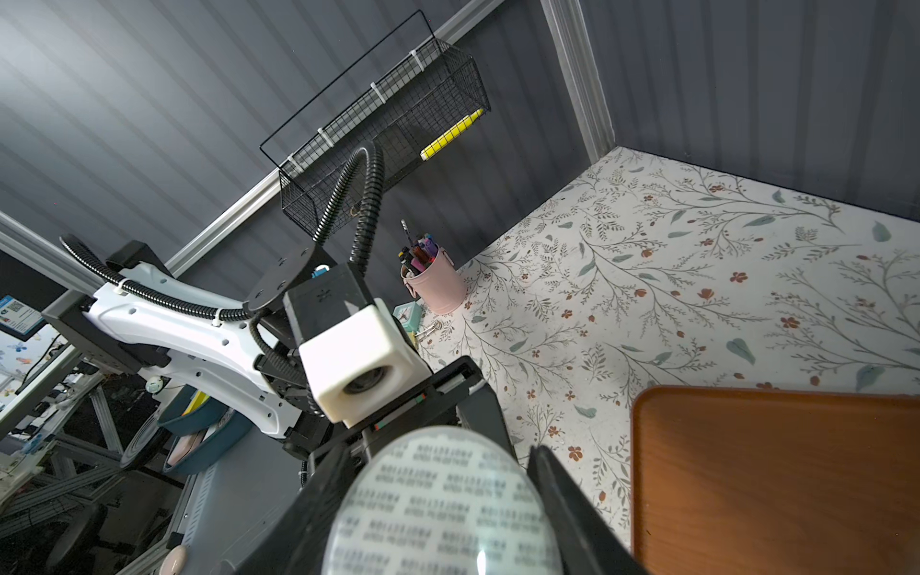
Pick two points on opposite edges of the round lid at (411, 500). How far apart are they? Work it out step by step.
True size ~ 4.3 cm
Edges: (343, 500), (539, 500)
Size in the image = 539 - 343 = 196 px
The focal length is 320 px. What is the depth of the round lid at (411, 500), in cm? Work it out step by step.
Distance from the camera = focal length * true size / size in the image = 320 * 4.3 / 196 = 7.0 cm
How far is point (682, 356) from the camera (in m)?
0.384
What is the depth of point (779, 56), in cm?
37.2
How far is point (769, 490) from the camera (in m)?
0.277
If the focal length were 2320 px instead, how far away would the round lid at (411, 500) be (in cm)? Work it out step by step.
Distance from the camera = focal length * true size / size in the image = 2320 * 4.3 / 196 = 50.9 cm
